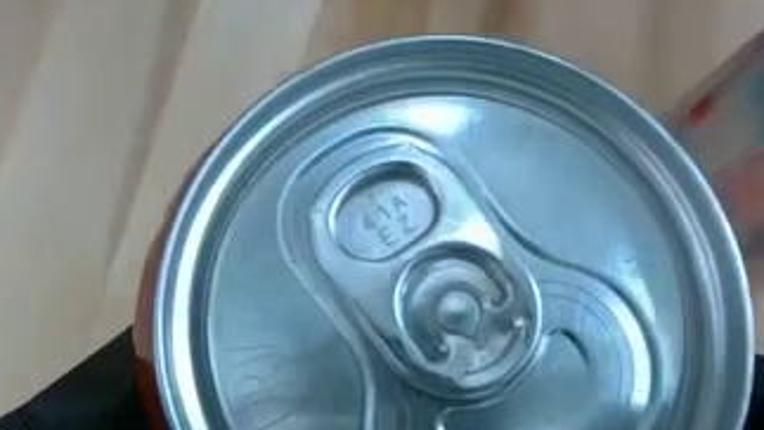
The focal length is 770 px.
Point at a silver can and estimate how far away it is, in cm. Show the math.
Location: (448, 346)
Edge pixels: (164, 419), (737, 255)
Size in the image = sqrt((737 - 164)^2 + (419 - 255)^2) = 596 px
Actual size: about 5.5 cm
Distance = focal length * actual size / size in the image = 770 * 5.5 / 596 = 7.1 cm
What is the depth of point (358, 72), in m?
0.073
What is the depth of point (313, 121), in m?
0.072
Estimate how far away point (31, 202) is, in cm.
25.7
